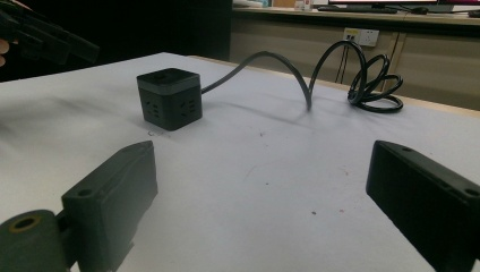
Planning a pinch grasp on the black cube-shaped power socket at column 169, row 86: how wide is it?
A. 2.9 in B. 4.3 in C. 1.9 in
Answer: A
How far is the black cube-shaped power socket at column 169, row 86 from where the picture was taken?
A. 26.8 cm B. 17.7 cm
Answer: A
